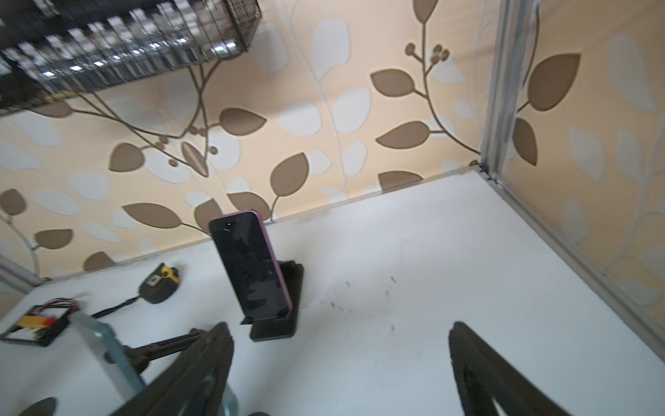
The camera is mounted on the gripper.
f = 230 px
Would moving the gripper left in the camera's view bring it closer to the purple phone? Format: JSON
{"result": "yes"}

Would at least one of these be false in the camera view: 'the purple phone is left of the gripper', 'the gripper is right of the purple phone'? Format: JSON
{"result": "no"}

